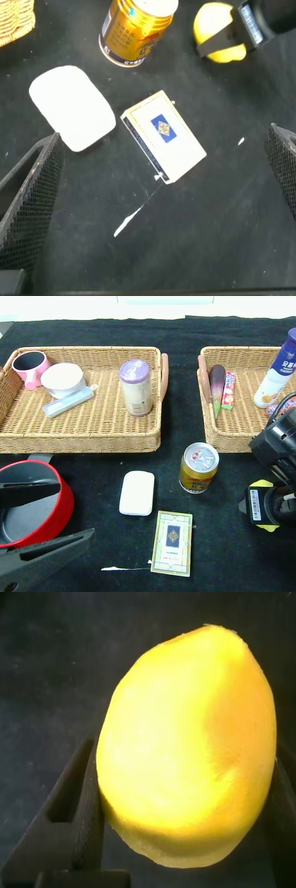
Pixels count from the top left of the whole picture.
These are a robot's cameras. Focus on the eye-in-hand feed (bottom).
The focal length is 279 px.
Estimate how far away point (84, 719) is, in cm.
14.2
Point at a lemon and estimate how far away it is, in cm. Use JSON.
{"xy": [185, 746], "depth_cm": 8.2}
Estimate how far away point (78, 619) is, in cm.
12.0
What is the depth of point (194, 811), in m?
0.087
